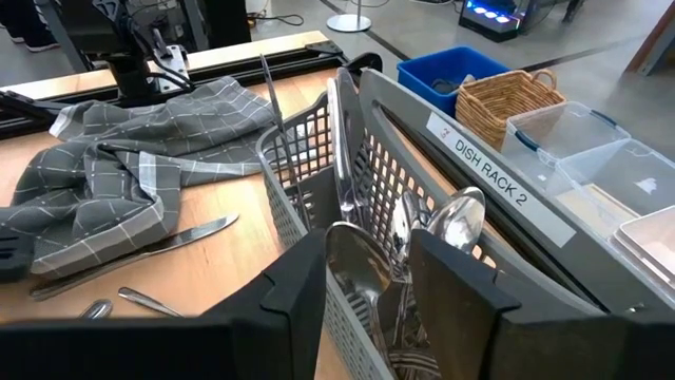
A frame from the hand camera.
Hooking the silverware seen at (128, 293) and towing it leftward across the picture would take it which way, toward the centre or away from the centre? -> away from the centre
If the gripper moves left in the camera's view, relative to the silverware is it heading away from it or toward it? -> toward it
